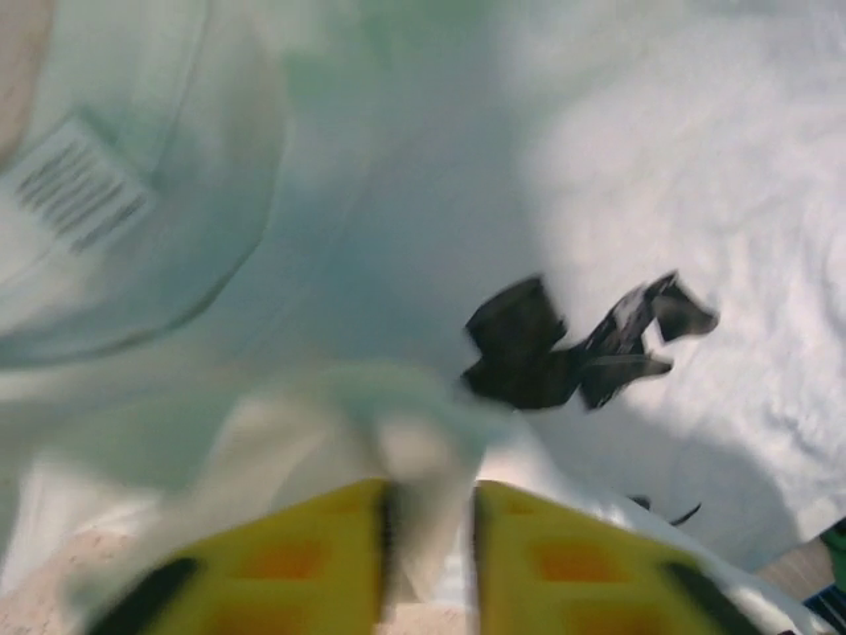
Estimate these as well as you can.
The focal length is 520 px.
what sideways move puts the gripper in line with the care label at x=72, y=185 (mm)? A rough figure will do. 94 millimeters to the left.
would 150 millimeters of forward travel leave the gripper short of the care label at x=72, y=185 No.
